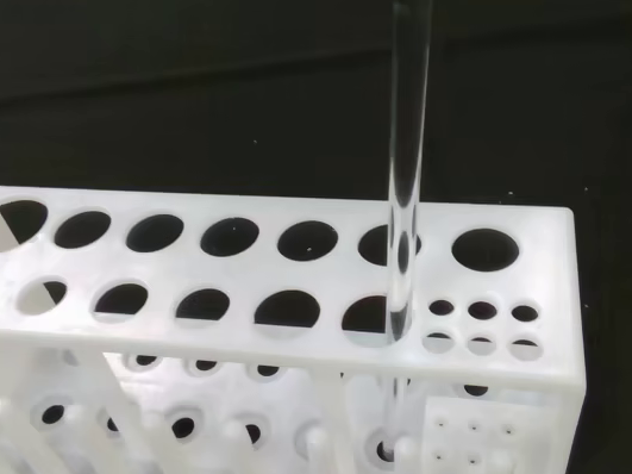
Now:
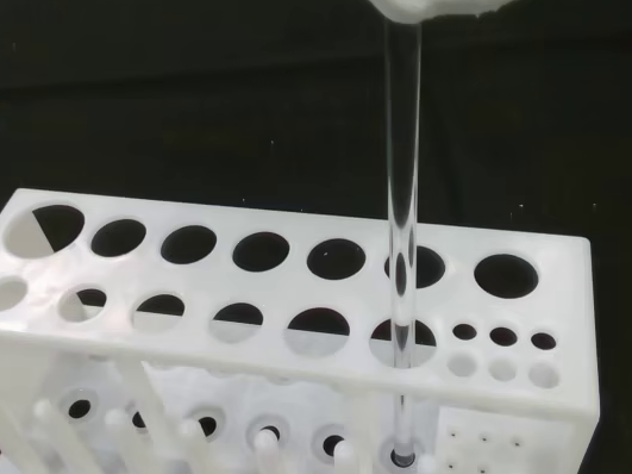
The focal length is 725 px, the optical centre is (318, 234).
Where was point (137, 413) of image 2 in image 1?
[110, 419]
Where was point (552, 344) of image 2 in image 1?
[534, 316]
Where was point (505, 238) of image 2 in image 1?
[484, 212]
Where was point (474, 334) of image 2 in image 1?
[451, 309]
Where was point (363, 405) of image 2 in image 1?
[339, 390]
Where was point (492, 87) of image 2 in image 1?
[475, 79]
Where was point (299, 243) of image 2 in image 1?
[269, 226]
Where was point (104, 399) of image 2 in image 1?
[77, 404]
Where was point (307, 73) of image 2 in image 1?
[288, 73]
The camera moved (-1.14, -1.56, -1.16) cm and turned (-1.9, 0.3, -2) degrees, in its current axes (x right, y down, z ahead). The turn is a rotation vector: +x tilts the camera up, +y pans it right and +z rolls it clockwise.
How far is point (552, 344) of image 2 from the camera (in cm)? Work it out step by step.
In image 1: (534, 316)
Lens distortion: small
Corrected for the turn = (534, 316) rotated by (1.9, -0.3, 2) degrees = (527, 299)
Parallax in y = 299 - 344 = -45 px
Pixels from centre = 299 - 234 = 65 px
Depth = (focal length * move down - pixels from centre * move ahead) / parallax = (725 * (-1.56) - 65 * (-1.16)) / (-45) = (-1131 - (-75.4)) / (-45) = -1055.6 / (-45) = 23.5 cm
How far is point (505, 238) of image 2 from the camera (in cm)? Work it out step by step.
In image 1: (484, 212)
Lens distortion: small
Corrected for the turn = (484, 212) rotated by (1.9, -0.3, 2) degrees = (481, 194)
Parallax in y = 194 - 238 = -44 px
Pixels from centre = 194 - 234 = -40 px
Depth = (focal length * move down - pixels from centre * move ahead) / parallax = (725 * (-1.56) - (-40) * (-1.16)) / (-44) = (-1131 - 46.4) / (-44) = -1177.4 / (-44) = 26.8 cm
